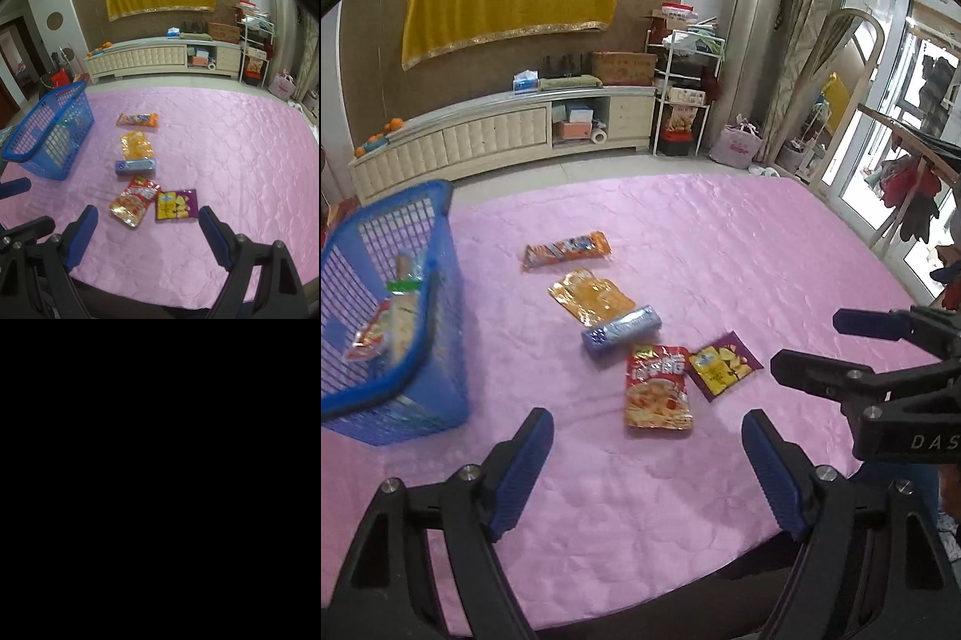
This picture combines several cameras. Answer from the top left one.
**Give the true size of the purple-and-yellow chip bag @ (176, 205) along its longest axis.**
2.9 inches

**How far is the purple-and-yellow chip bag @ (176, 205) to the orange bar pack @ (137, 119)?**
8.7 inches

